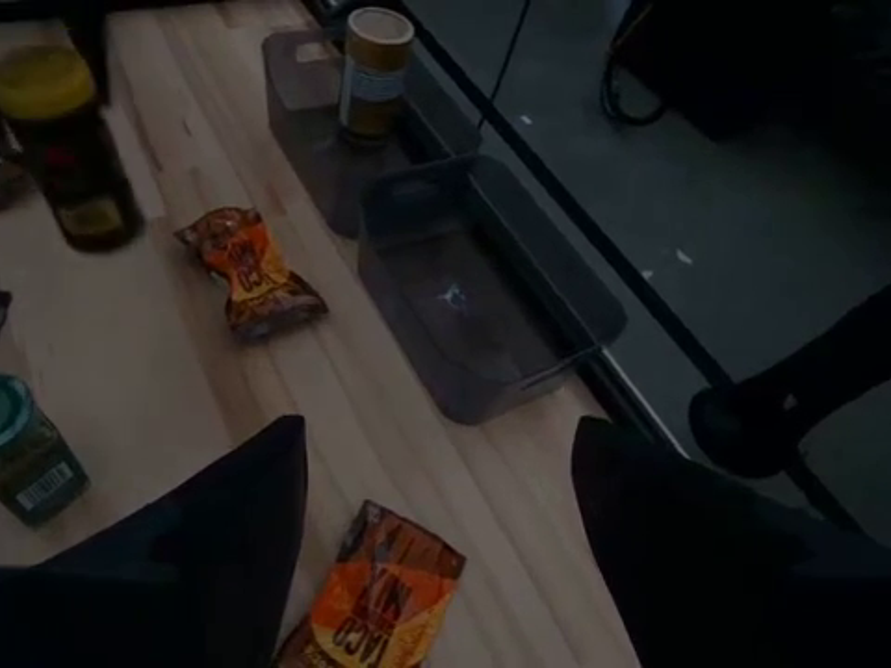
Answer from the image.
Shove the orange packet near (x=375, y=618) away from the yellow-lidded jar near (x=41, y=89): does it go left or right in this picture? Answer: Right
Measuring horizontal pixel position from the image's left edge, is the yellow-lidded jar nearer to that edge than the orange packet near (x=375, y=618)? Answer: Yes
